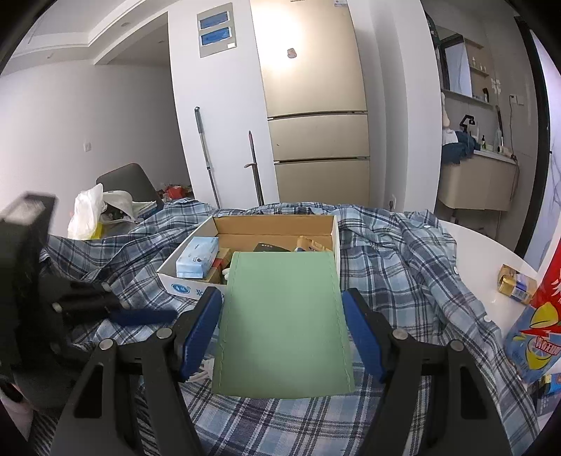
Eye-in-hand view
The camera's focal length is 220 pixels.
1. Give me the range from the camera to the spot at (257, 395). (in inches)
Roughly 3.1 in.
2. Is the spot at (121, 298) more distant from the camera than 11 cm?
Yes.
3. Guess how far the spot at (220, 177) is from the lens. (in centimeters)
Depth: 177.6 cm.
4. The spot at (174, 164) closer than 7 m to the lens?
Yes.
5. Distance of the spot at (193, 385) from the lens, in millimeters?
Maybe 163 mm.
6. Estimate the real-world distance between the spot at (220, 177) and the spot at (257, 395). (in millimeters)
1858 mm or so.
